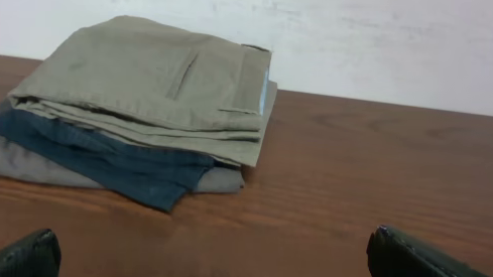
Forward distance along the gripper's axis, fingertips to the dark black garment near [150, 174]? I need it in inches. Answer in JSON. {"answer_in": 8.2}
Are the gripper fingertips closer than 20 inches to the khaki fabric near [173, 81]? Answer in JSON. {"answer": true}
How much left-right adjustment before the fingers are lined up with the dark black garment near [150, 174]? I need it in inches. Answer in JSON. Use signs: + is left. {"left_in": 2.6}
